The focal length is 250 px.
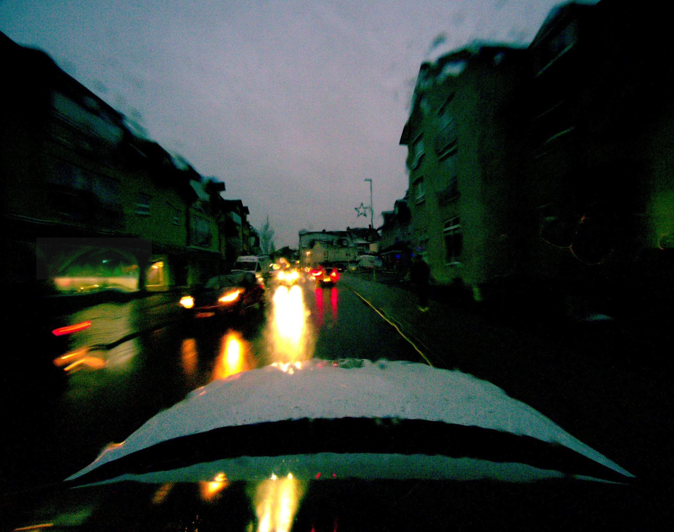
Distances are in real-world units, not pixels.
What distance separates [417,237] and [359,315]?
36.4 feet

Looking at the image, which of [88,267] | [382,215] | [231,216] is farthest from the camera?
[382,215]

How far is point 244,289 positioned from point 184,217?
13040 mm

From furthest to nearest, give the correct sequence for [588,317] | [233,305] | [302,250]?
[302,250] > [233,305] > [588,317]

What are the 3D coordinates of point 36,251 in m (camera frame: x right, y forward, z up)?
(-10.48, 8.66, 0.45)

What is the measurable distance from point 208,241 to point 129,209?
28.3 ft

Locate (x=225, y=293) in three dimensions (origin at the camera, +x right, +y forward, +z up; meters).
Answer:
(-3.44, 7.45, -0.84)

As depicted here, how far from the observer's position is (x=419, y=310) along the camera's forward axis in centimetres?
799

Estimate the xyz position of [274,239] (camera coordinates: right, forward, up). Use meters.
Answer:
(-8.49, 32.10, 3.14)

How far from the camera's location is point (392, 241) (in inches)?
1395

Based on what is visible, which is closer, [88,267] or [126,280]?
[88,267]

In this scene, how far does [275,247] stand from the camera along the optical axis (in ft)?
105

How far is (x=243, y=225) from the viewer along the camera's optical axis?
3556 cm

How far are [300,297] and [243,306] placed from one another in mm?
4588

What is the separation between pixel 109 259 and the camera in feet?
37.9

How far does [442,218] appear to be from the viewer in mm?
13965

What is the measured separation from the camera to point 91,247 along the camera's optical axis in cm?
1071

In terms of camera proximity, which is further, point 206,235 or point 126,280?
point 206,235

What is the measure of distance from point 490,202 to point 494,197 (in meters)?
0.30

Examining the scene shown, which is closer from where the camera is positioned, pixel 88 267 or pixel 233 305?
pixel 233 305

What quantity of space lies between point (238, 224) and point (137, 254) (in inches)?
687

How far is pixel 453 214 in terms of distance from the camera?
42.0 ft

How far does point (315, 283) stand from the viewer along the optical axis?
63.4ft
